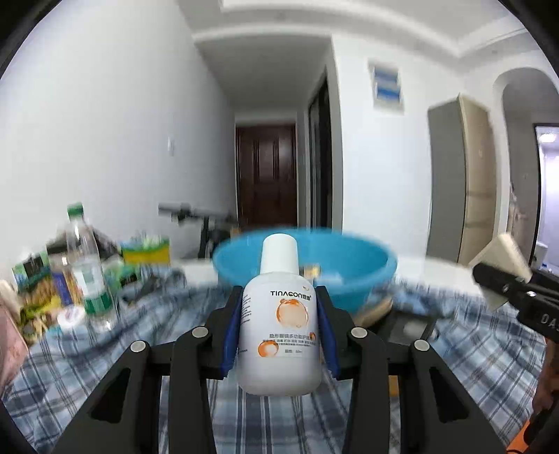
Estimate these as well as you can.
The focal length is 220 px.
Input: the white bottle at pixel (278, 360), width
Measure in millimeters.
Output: Best guess: 36 mm.
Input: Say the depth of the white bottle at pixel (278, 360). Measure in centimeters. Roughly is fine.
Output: Maybe 8 cm.
